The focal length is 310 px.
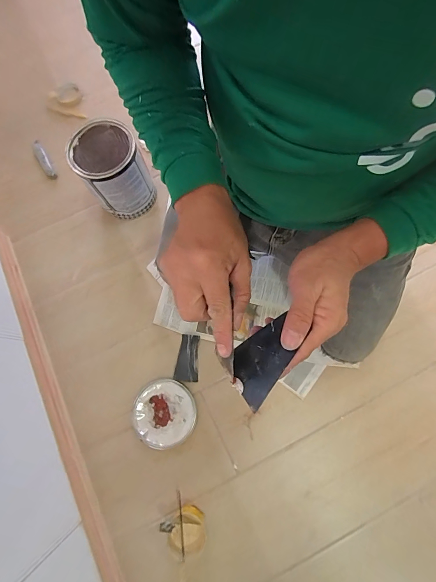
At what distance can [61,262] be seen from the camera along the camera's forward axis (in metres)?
0.849

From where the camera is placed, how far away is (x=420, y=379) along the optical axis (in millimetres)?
720

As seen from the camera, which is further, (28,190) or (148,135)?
(28,190)

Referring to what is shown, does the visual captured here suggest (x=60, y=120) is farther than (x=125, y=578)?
Yes

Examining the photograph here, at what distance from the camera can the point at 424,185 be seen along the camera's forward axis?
314 mm

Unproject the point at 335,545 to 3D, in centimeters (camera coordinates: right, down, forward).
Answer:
(25.0, 54.2, 66.2)

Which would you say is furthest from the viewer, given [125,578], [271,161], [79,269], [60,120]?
[60,120]

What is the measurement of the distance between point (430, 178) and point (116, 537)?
857mm

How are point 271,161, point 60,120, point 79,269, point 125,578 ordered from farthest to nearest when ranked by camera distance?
point 60,120
point 79,269
point 125,578
point 271,161

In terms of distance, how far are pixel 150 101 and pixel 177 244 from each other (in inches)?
6.61

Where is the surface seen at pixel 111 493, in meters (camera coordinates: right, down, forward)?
(-0.240, 0.455, 0.701)

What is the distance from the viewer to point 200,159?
320 millimetres

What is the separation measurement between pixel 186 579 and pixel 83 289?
688 millimetres

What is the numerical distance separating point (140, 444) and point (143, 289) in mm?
379

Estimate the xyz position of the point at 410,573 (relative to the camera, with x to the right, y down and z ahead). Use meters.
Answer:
(0.397, 0.582, 0.641)

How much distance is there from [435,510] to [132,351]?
75.9 centimetres

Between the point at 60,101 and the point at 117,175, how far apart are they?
554 mm

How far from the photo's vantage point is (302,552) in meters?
0.655

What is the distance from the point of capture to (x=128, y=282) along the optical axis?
0.832m

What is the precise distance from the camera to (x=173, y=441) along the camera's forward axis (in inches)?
28.16

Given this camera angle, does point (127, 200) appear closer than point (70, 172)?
Yes

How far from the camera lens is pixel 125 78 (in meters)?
0.336

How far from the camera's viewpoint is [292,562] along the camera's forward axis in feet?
2.134
